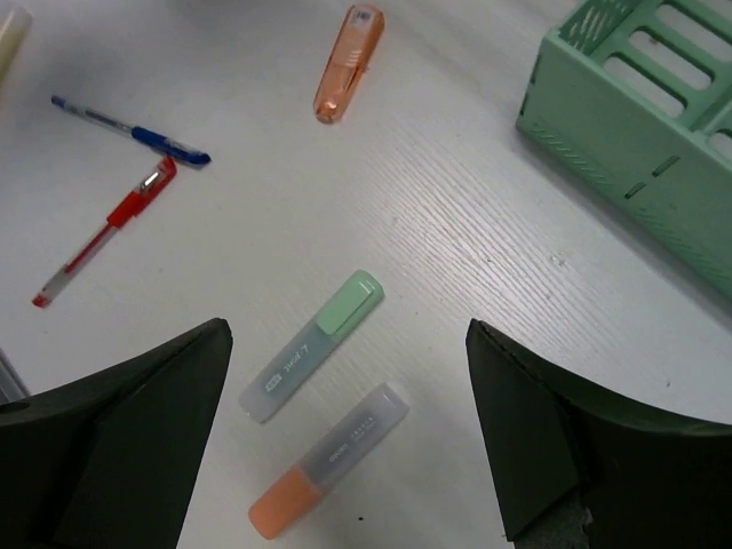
Which is closer to the tips of the gripper's fingers, the red pen at [153, 183] or the green rack at [652, 159]? -> The green rack
Tell me the move, in the camera's own directions (left/right, up/down, forward/back), that brings the red pen at [153, 183] to where the blue pen at [149, 137] is. -> Left by 0.5 cm, up by 3.5 cm and forward by 0.3 cm
